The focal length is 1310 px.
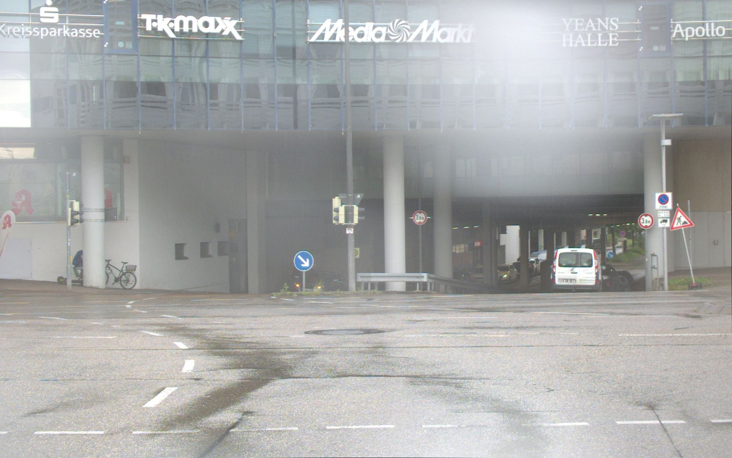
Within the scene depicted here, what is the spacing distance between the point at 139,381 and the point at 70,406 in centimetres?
219

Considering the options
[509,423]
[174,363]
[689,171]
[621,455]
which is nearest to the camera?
[621,455]

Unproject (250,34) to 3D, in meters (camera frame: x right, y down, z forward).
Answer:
(-3.92, -6.53, 45.37)

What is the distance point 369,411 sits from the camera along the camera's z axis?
1057cm

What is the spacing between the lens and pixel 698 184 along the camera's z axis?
54989 mm

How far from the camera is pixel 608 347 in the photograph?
16.3 m

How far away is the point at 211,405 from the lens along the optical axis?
11372 mm

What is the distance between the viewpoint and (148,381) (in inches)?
517

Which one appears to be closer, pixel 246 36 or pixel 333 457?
pixel 333 457

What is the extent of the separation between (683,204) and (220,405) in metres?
35.9

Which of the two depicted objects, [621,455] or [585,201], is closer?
[621,455]

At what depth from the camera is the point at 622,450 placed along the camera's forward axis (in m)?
8.58

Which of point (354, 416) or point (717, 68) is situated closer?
point (354, 416)

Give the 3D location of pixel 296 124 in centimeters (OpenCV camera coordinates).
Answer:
(-239, -353, 4634)

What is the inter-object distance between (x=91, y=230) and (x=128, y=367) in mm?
35278

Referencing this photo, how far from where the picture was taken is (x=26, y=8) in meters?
43.4

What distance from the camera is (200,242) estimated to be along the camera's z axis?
54.1 metres

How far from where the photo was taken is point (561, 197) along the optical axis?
66617 mm

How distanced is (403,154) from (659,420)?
40.4 m

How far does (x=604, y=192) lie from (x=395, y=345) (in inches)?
1589

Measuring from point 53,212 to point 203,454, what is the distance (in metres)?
41.4

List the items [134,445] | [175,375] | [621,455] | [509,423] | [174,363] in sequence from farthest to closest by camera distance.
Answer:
1. [174,363]
2. [175,375]
3. [509,423]
4. [134,445]
5. [621,455]

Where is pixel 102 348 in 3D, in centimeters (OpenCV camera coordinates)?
(-350, 165, 1752)
